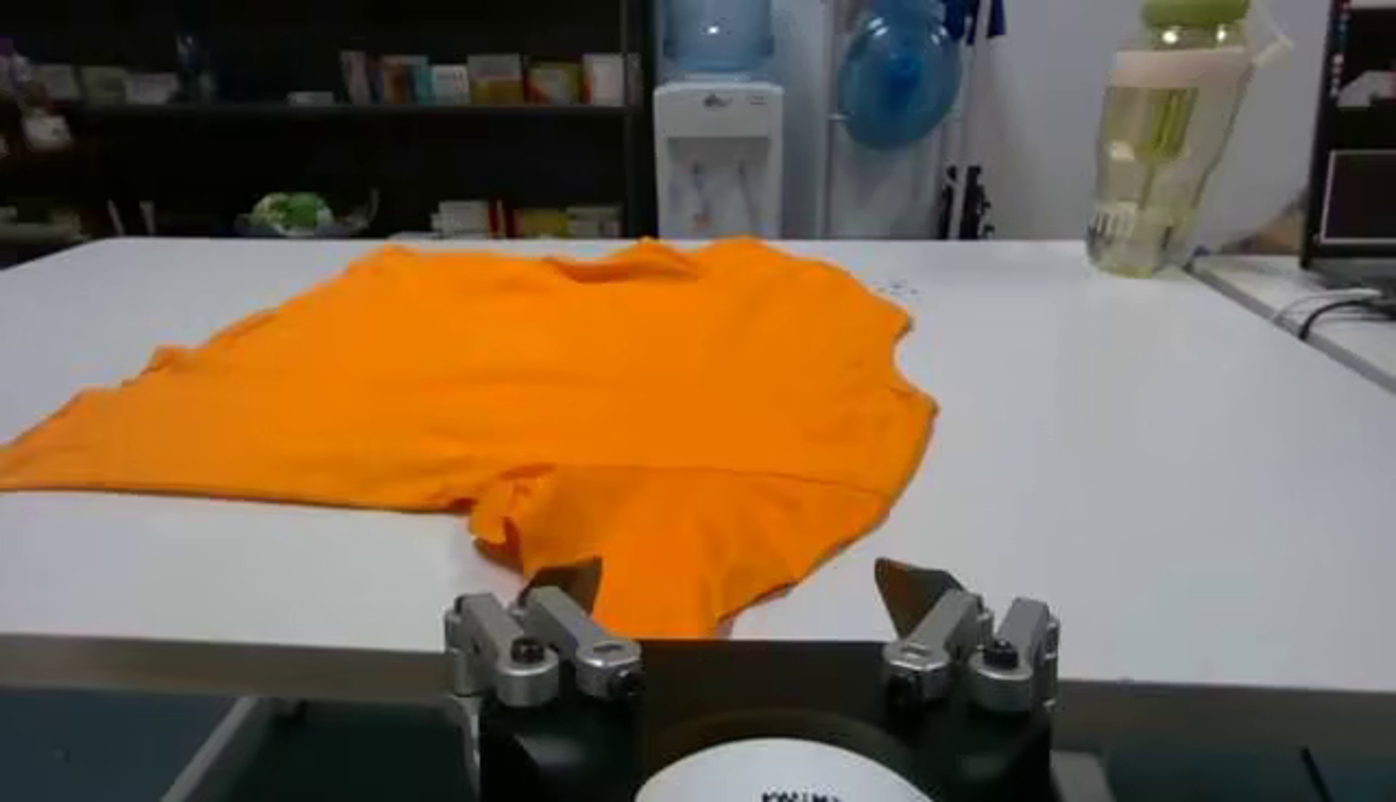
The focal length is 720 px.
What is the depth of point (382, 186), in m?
2.122
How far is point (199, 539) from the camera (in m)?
0.346
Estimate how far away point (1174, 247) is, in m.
0.647
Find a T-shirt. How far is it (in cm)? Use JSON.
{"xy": [548, 402], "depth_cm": 45.8}
